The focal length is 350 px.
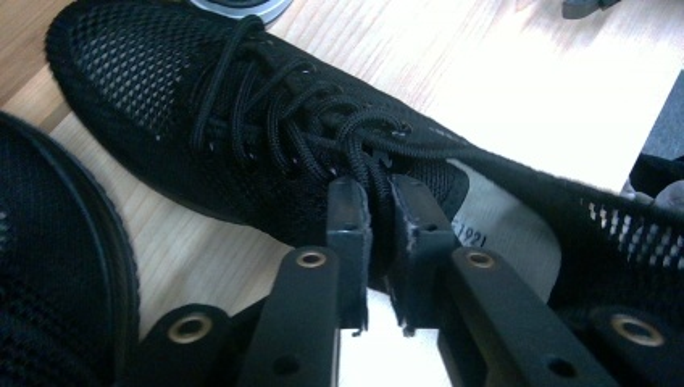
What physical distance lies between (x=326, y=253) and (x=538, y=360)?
0.042 m

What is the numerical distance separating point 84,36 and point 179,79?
0.157 feet

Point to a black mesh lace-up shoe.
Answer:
(184, 113)

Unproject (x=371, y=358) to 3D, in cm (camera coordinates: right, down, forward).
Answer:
(1.7, 9.3, 19.6)

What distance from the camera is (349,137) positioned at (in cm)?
10.9

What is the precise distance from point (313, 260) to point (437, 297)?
3.1 cm

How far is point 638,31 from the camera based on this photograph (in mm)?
259

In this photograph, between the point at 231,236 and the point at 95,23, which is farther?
the point at 231,236

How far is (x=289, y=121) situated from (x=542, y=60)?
0.702 feet

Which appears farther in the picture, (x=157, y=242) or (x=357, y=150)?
(x=157, y=242)

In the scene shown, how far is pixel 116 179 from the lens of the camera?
19.2 cm

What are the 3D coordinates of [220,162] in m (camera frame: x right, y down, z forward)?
(-0.049, -0.013, 0.139)

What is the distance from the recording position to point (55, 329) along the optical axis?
131 mm

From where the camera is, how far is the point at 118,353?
0.157m

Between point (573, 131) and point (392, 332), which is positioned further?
point (573, 131)

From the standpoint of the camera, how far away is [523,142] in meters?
0.231

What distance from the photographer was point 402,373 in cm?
19.7

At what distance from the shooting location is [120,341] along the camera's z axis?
0.524 ft
